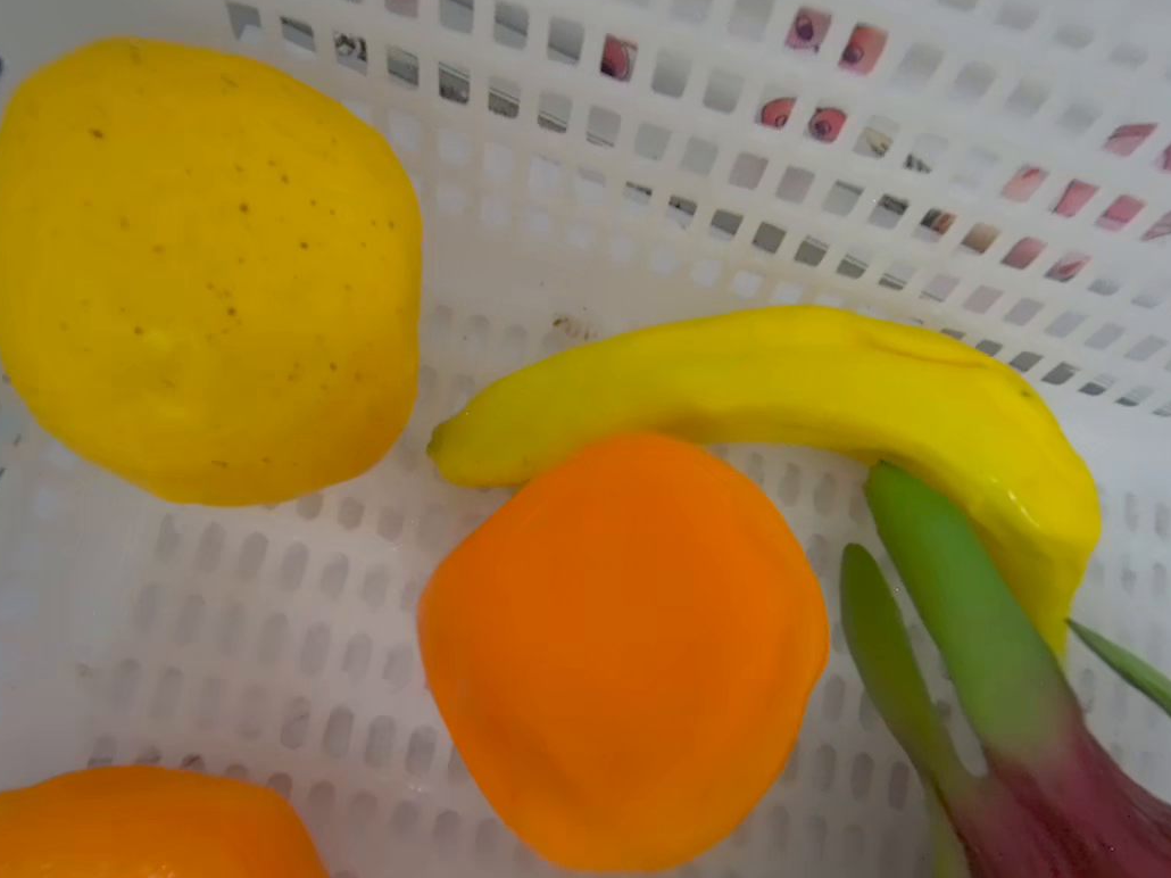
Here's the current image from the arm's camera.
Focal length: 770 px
the orange at (625, 614) vs the banana closest	the orange
the orange at (625, 614) breadth	7.0 centimeters
sensor-to-yellow lumpy fruit at (201, 235) distance	11.3 centimeters
